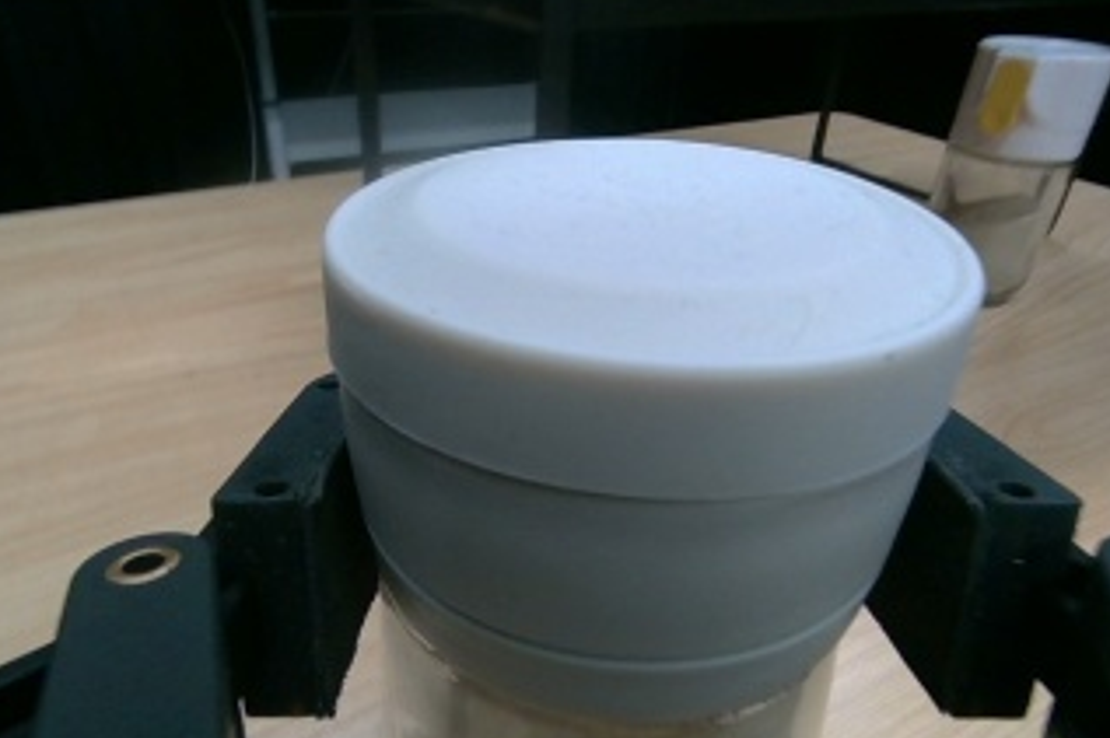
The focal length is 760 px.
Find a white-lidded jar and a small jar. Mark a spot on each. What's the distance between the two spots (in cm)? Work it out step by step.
White-lidded jar: pixel (649, 323), depth ≈ 5.6 cm
Small jar: pixel (1041, 78), depth ≈ 29.9 cm
Offset across the image ≈ 22.6 cm
Depth offset = 29.9 - 5.6 = 24.3 cm
Distance = √(offset across the image² + depth offset²) = √(22.6² + 24.3²) = 33.2 cm
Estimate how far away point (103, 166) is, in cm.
169.6
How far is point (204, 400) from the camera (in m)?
0.271
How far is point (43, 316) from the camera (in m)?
0.322
